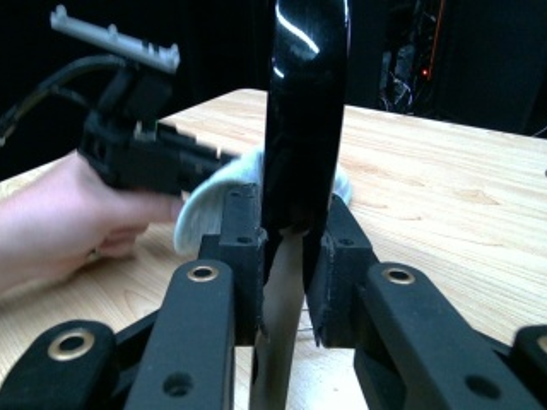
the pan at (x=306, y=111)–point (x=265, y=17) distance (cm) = 143.1
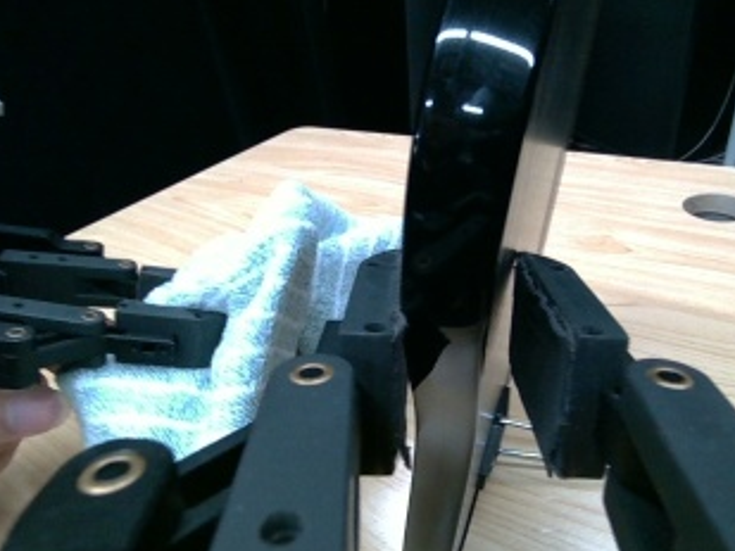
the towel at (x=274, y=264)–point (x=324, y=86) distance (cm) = 131.5
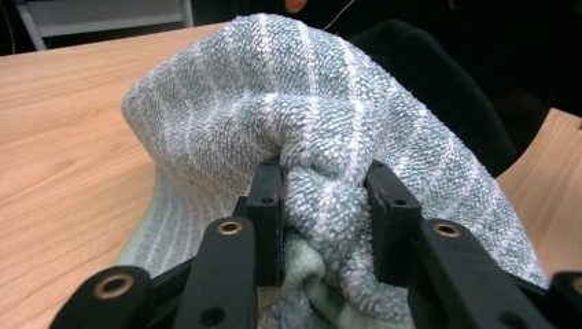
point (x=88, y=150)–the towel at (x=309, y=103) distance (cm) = 22.0
